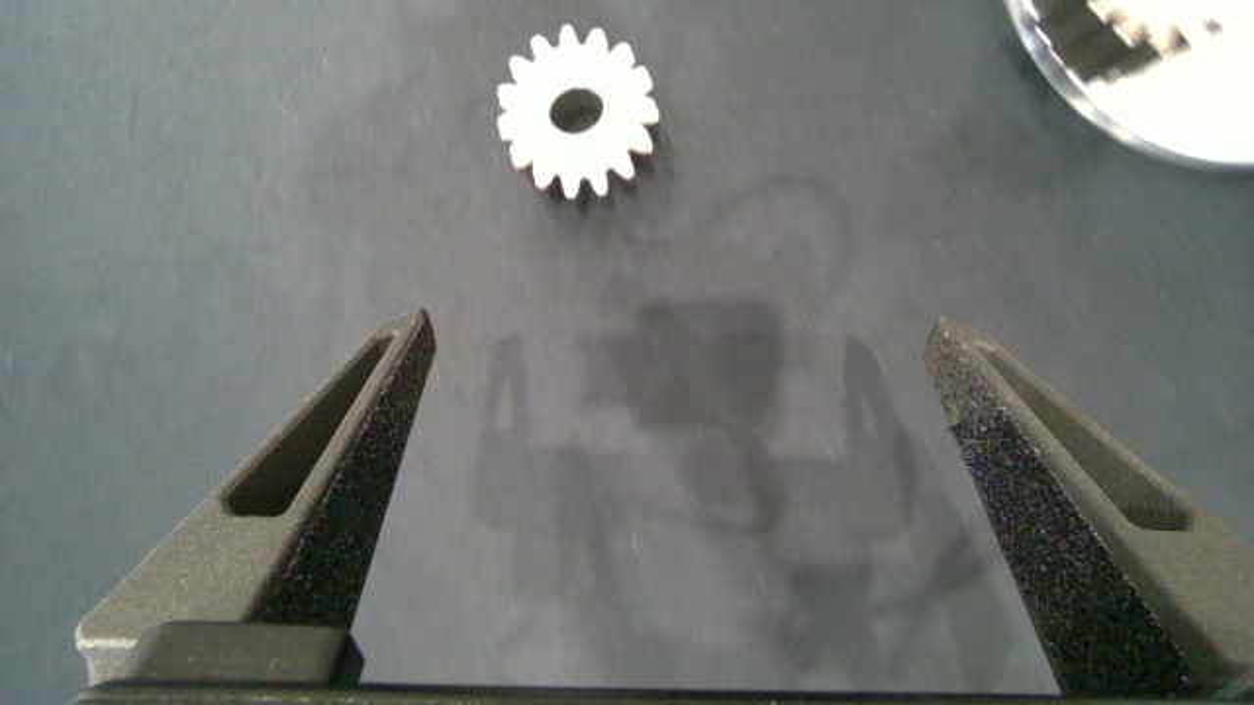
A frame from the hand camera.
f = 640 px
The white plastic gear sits 184 mm from the camera.
